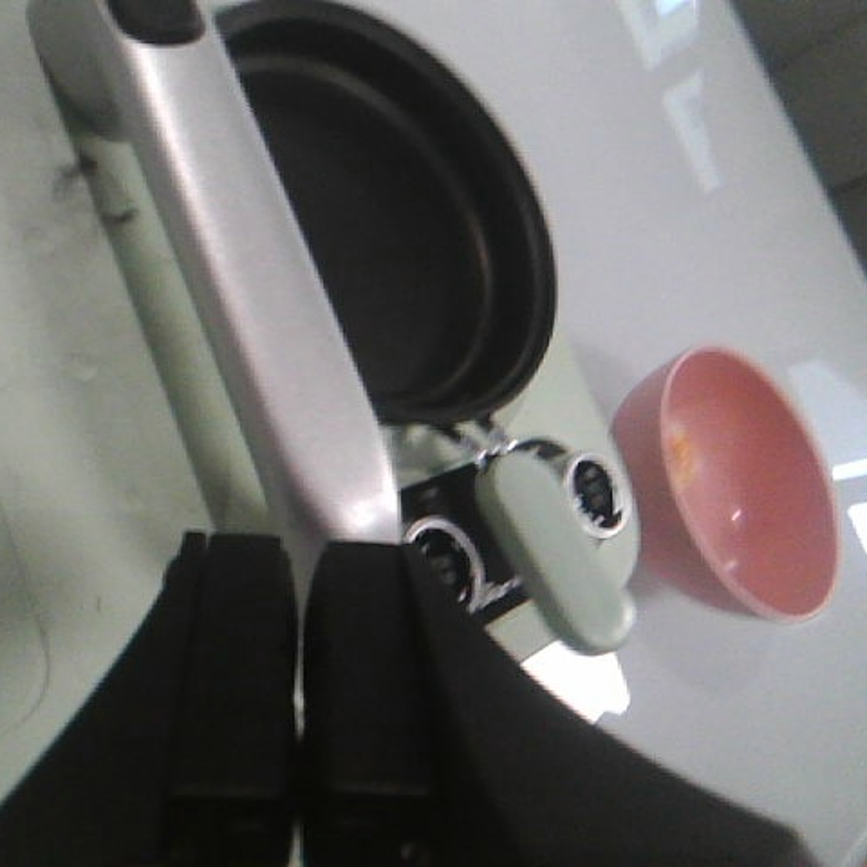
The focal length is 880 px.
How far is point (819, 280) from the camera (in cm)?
67.7
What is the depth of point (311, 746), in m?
0.086
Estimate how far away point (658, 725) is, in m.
0.414
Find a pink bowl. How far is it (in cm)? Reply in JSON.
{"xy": [730, 479], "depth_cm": 46.9}
